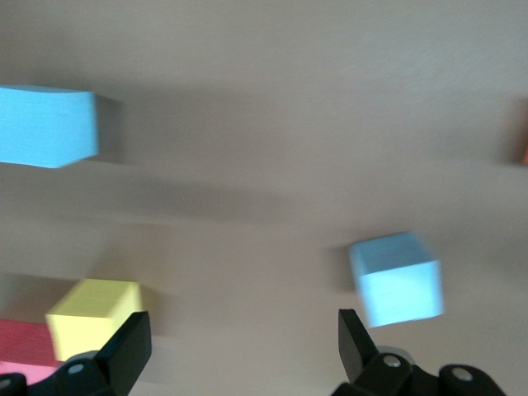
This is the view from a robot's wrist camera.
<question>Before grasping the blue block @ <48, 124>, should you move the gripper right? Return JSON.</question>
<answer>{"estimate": false}</answer>
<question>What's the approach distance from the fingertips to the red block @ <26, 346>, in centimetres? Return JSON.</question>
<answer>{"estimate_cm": 18.1}</answer>
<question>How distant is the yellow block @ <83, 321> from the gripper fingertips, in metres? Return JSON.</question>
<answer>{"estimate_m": 0.222}</answer>
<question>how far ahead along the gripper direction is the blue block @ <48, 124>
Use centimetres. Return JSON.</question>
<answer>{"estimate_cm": 10.3}</answer>
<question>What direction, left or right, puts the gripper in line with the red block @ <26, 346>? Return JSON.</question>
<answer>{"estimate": "left"}</answer>
